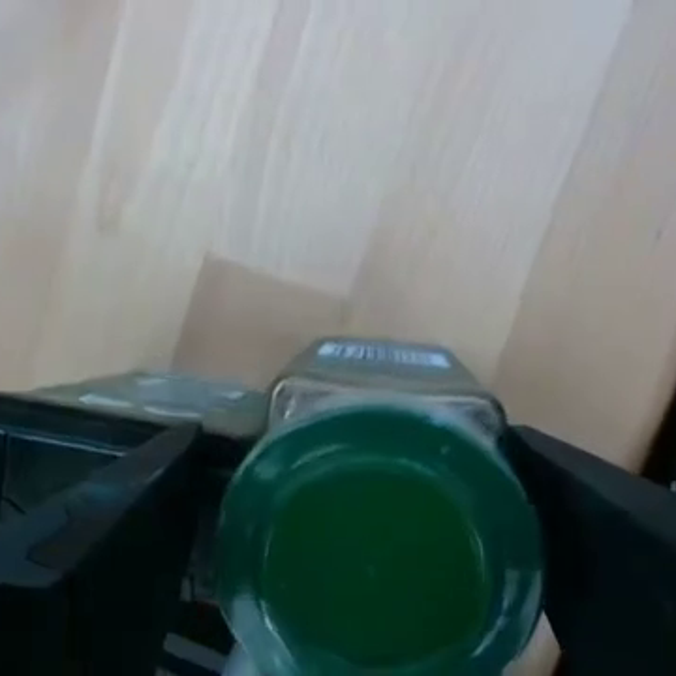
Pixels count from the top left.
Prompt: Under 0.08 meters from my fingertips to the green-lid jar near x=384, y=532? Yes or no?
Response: Yes

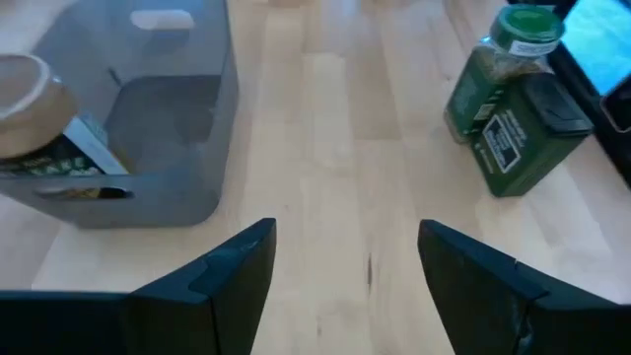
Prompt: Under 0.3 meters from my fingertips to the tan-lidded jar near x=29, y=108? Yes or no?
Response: Yes

